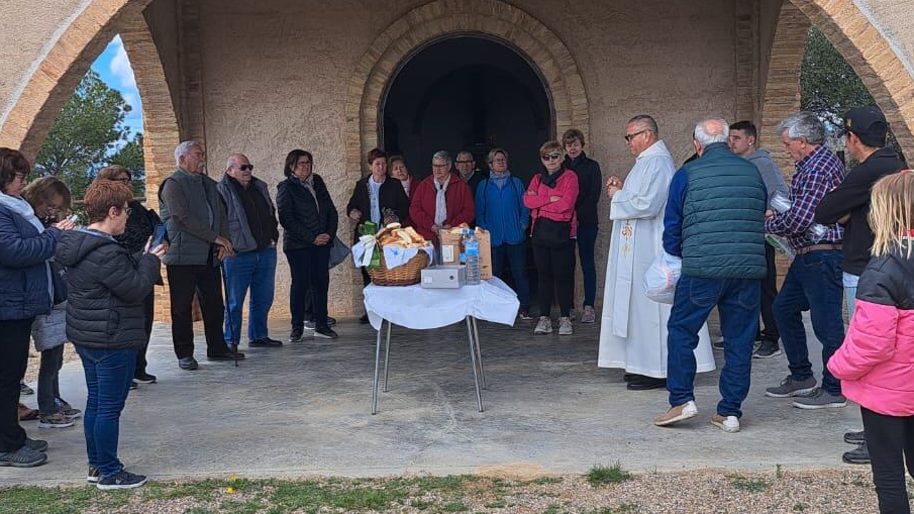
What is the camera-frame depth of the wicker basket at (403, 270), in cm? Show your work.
Edges: (368, 275), (431, 261)
True size across the line of sight ≈ 39.0 cm
Apparent size = √((431 - 368)² + (275 - 261)²) = 65 px
Focal length ≈ 1020 px
Distance from the camera = focal length · true size / apparent size = 1020 · 39.0 / 65 = 612.0 cm
